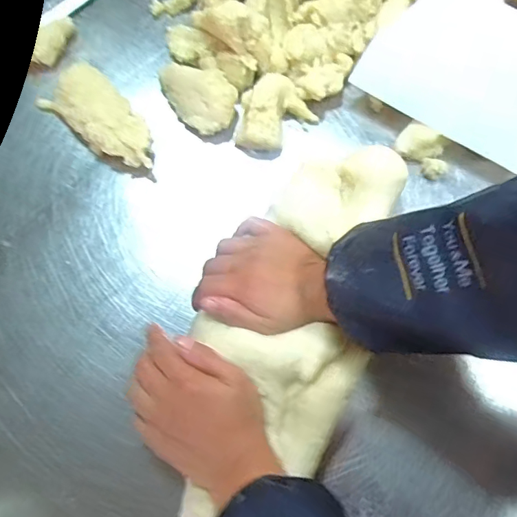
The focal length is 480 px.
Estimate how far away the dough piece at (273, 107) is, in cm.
49.6
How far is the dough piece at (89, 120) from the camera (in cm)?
49.4
